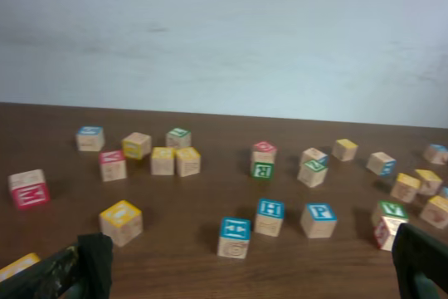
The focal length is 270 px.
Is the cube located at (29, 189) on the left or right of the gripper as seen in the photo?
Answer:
left
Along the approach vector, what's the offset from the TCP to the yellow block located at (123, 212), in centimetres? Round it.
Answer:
16 cm
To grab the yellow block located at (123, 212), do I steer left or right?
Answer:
left
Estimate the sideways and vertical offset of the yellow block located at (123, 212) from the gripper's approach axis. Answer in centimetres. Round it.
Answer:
13 cm left, 12 cm down
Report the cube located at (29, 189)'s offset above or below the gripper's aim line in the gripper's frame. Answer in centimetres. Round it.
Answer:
11 cm down
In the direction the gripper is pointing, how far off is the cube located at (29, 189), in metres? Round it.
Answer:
0.19 m
